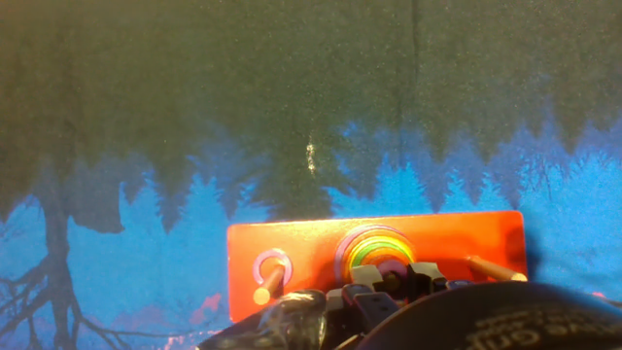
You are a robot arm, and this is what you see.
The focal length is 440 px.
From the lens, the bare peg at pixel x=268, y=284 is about 8.8 in away.
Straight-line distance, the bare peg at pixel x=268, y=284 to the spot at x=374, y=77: 5.8 in.
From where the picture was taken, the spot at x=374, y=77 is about 11.1 in away.
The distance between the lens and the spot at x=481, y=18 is 11.2 in.
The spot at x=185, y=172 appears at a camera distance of 11.0 in.
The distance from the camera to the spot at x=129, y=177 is 11.0 in.
